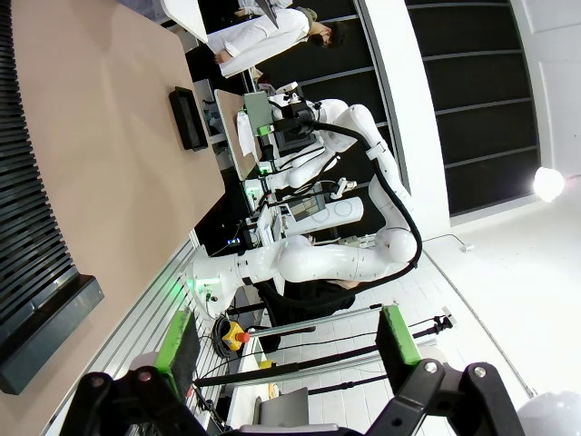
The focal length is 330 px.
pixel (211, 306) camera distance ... 103.9 cm.
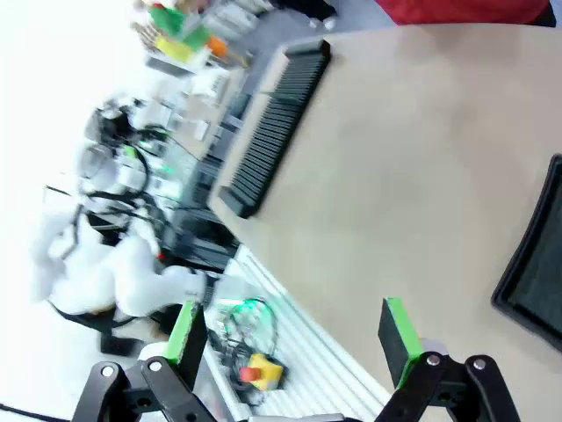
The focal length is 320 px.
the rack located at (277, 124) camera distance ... 77.7 cm.
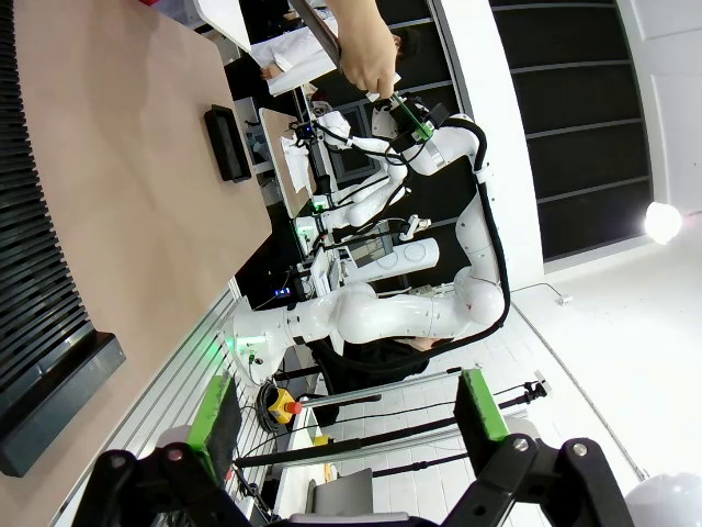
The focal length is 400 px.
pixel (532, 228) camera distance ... 463.9 cm.
